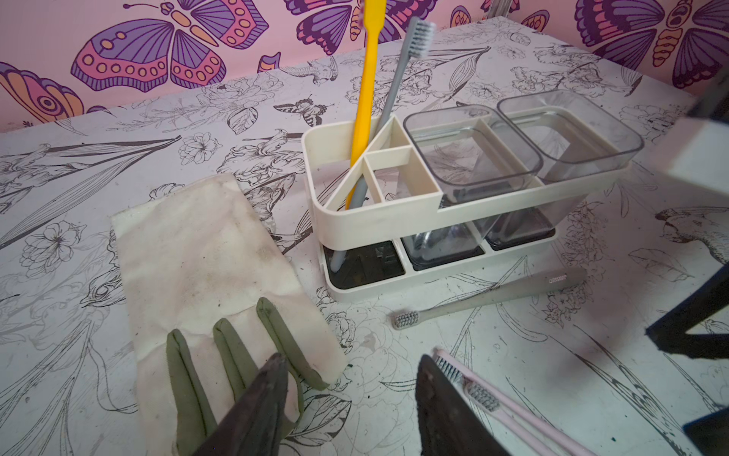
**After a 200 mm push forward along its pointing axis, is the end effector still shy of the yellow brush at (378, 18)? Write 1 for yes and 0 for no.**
0

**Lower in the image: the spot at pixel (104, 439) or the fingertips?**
the spot at pixel (104, 439)

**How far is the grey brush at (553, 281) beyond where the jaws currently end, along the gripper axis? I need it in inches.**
4.6 in

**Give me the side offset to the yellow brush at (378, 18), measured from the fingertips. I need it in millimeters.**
right: 15 mm

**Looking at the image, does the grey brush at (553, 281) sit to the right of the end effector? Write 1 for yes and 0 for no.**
1

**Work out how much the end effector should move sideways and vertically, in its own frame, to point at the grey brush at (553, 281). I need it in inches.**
right: 7.0 in, down: 2.2 in

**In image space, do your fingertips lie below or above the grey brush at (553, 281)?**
below

